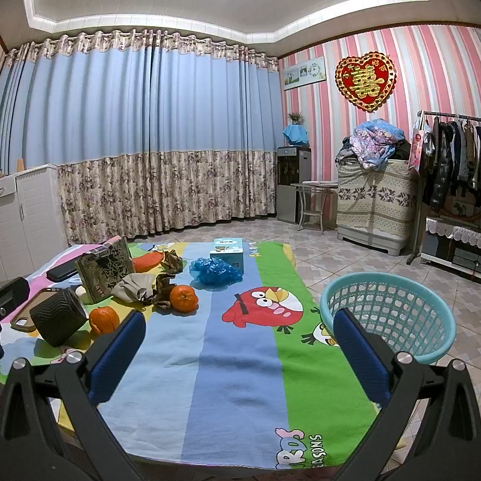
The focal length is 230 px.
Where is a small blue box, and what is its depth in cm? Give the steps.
Location: (228, 249)
Edge pixels: (209, 255), (243, 255)
Size in the image = 243 - 209 = 34 px
Physical size ~ 7.0 cm
Depth = focal length * physical size / size in the image = 230 * 7.0 / 34 = 47.4 cm
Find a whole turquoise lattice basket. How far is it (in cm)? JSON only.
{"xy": [392, 306], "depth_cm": 38.4}
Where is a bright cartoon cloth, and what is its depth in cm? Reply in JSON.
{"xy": [246, 379], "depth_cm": 21.2}
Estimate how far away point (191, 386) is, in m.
0.201
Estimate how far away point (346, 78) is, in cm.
201.7
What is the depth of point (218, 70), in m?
2.345
